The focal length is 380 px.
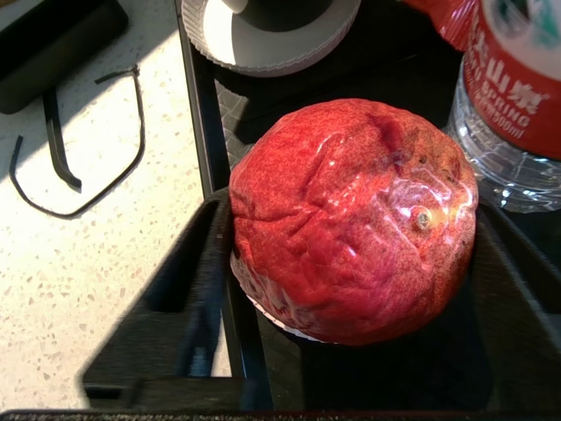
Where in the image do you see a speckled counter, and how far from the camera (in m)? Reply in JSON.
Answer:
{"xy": [56, 262], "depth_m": 0.227}

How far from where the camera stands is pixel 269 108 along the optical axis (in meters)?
0.213

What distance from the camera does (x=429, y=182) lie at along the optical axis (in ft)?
0.294

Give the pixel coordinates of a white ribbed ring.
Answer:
(271,35)

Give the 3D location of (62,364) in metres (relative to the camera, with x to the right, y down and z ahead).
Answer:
(-0.115, 0.082, 0.209)

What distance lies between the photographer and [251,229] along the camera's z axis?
0.095 m

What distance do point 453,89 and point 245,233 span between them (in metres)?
0.146

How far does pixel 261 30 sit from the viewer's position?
0.732 ft

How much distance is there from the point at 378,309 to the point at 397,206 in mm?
24

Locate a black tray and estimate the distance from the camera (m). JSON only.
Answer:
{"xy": [408, 76], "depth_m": 0.192}

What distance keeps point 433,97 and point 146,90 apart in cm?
17.0

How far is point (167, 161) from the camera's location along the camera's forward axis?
0.222 meters

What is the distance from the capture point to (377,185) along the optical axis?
8.5cm

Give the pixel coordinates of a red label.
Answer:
(554, 99)

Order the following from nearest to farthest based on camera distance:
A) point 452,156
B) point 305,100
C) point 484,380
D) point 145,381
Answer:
point 145,381 < point 452,156 < point 484,380 < point 305,100

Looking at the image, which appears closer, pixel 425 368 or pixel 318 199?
pixel 318 199

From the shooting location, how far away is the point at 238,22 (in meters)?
0.229

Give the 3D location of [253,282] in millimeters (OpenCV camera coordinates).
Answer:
(-7, 19, 99)

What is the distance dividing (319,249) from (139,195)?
165 mm

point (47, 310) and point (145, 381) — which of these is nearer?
point (145, 381)

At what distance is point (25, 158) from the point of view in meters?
0.254
